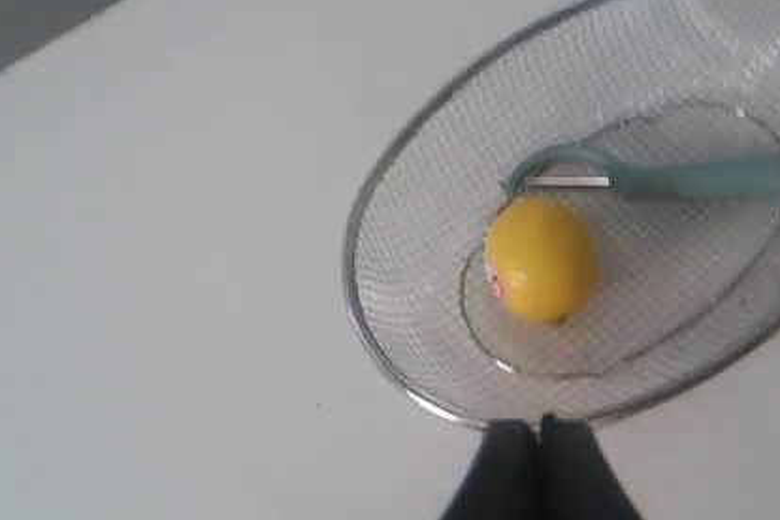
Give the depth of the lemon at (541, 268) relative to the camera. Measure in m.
0.455 meters
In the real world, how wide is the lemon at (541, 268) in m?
0.055 meters
